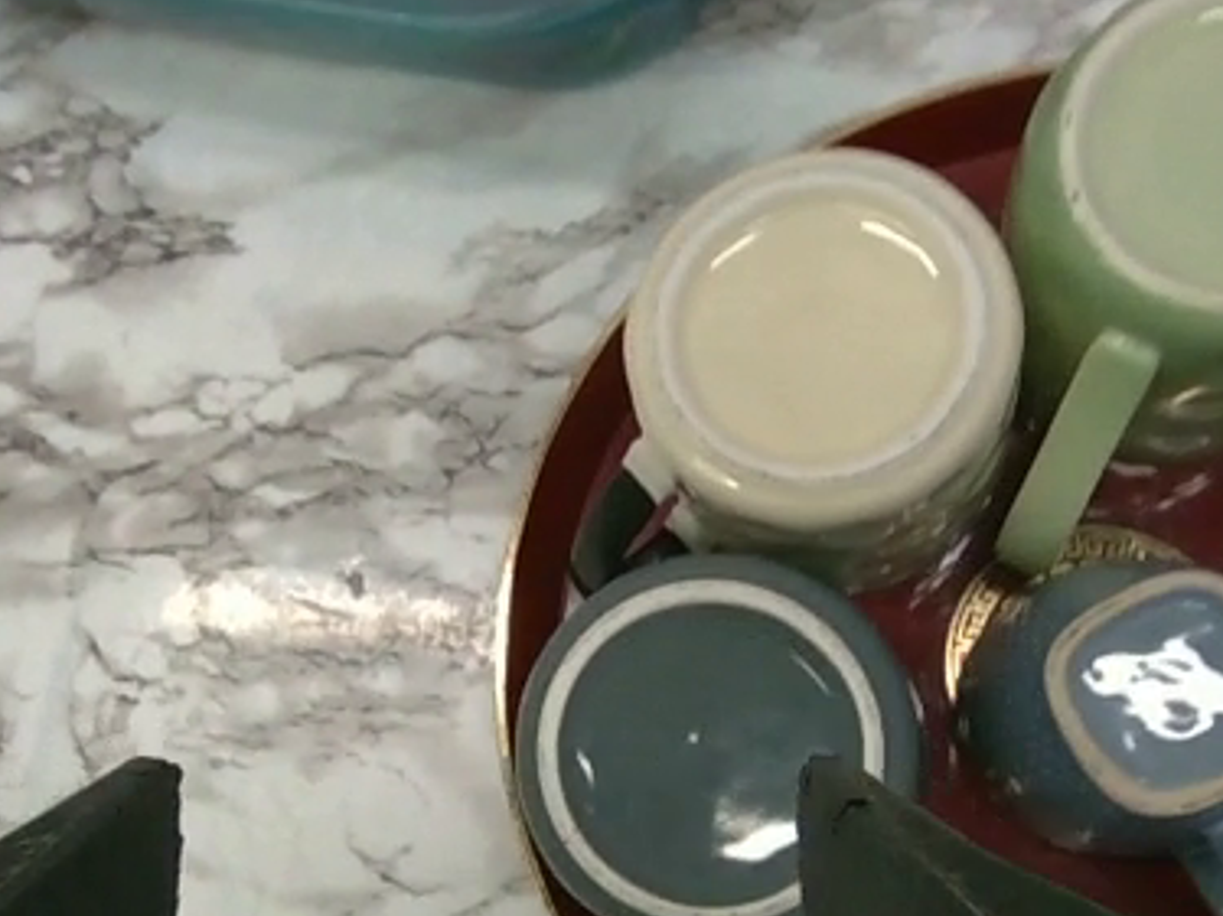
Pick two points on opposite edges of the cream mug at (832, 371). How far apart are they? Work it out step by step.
Actual size ≈ 8.0 cm
Opposite edges: (627, 371), (1015, 371)
Size in the image = 1015 - 627 = 388 px
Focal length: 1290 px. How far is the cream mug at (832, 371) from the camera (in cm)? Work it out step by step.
Depth = focal length · actual size / size in the image = 1290 · 8.0 / 388 = 26.6 cm
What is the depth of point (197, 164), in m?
0.418
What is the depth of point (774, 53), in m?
0.370
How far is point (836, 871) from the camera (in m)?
0.129
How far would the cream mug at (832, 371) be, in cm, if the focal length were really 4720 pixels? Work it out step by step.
Depth = focal length · actual size / size in the image = 4720 · 8.0 / 388 = 97.3 cm
